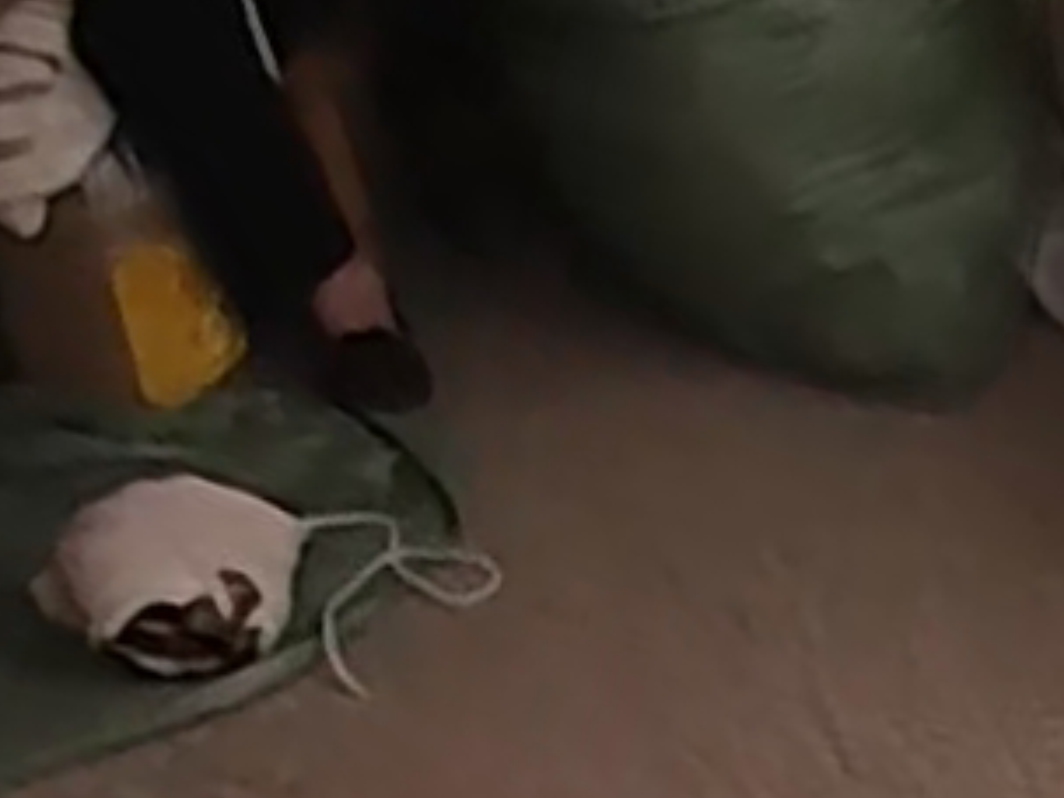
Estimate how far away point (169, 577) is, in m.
1.522
